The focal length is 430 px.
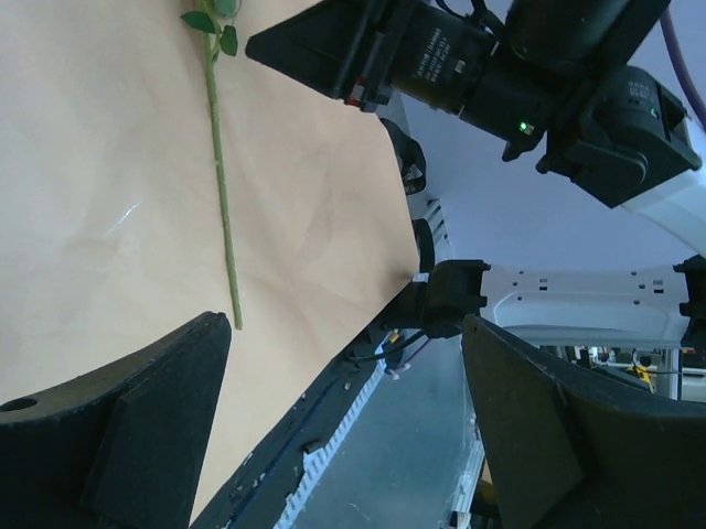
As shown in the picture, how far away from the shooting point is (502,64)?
0.856ft

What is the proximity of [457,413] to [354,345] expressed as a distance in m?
0.417

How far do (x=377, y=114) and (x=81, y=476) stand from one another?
62.7 cm

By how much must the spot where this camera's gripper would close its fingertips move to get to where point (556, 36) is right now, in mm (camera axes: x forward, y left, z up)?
(79, -111, 141)

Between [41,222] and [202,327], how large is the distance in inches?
7.53

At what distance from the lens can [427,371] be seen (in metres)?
0.727

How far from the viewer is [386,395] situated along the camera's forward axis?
59.8cm

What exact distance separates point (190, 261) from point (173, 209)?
0.135 feet

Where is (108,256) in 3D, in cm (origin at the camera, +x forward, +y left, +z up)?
(28.1, 16.1, 0.7)

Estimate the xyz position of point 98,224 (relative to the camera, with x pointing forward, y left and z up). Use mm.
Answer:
(277, 165, 27)

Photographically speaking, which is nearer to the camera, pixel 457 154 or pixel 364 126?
pixel 364 126

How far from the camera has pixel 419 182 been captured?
72.6cm

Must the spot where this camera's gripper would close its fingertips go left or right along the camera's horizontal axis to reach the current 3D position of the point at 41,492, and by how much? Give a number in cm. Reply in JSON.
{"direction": "left", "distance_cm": 4.1}

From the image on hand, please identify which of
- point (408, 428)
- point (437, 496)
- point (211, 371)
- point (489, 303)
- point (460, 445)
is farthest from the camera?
point (460, 445)

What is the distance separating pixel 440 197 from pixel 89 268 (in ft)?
2.156

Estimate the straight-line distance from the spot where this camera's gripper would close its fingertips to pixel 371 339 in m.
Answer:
0.414

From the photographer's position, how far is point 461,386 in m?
0.874

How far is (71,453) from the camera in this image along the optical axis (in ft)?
0.209

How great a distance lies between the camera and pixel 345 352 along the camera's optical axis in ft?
1.672

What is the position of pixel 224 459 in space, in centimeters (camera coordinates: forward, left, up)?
(35.1, 10.6, -15.7)

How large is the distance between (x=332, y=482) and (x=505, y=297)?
281 mm

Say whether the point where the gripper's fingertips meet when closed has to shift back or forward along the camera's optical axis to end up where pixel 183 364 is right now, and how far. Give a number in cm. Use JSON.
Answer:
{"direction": "back", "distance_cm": 4.2}

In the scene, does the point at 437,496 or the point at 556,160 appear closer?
the point at 556,160

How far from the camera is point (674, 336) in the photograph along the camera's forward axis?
41.5 cm

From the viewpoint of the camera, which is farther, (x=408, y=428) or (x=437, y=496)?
(x=437, y=496)

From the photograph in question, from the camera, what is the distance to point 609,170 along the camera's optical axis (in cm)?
27.1

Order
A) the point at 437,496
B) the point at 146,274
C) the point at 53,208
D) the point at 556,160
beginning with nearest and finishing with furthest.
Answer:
the point at 53,208, the point at 556,160, the point at 146,274, the point at 437,496
